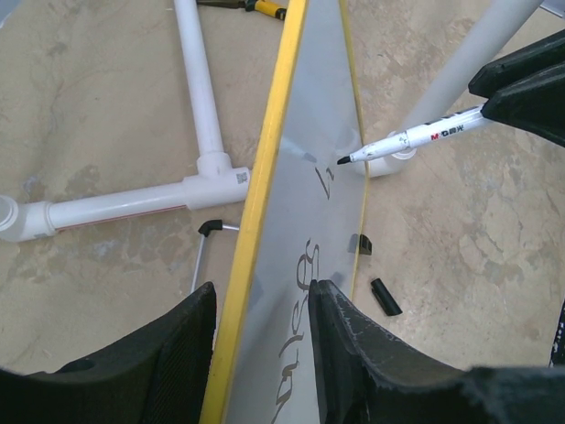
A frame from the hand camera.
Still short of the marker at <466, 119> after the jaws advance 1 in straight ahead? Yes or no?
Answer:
Yes.
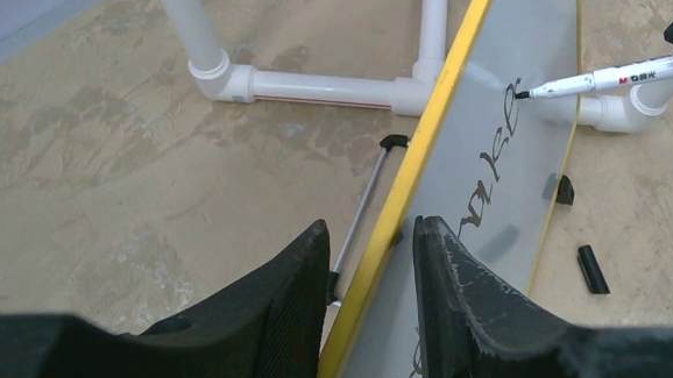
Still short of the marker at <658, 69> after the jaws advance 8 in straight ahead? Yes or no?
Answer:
No.
